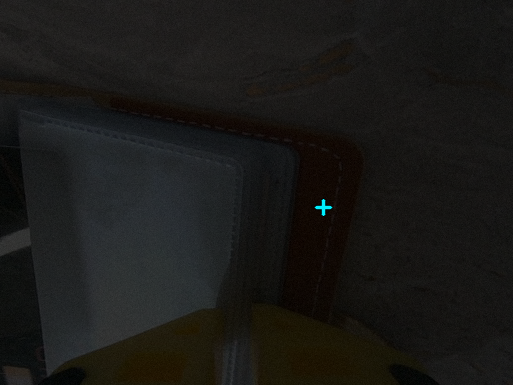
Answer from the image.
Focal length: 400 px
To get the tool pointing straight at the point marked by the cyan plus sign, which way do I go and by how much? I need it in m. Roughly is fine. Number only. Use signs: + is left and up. -0.02, 0.03
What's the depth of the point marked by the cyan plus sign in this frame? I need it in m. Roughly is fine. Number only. 0.08
